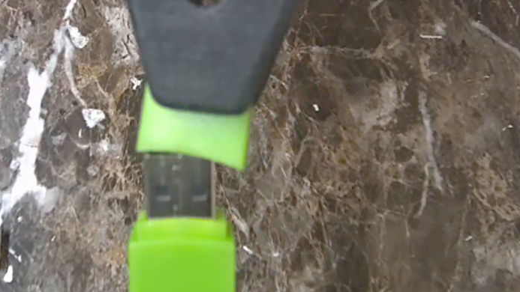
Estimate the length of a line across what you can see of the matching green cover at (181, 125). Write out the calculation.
Actual size ≈ 1.8 cm
Edge pixels: (140, 119), (249, 137)
Apparent size = √((249 − 140)² + (137 − 119)²) = 110 px
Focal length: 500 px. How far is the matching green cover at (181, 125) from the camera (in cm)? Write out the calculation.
Depth = focal length × actual size / apparent size = 500 × 1.8 / 110 = 8.2 cm
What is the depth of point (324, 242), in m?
0.229
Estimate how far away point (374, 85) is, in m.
0.261
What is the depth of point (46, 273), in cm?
21.1
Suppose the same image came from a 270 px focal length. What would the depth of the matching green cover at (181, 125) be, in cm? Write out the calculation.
Depth = focal length × actual size / apparent size = 270 × 1.8 / 110 = 4.4 cm
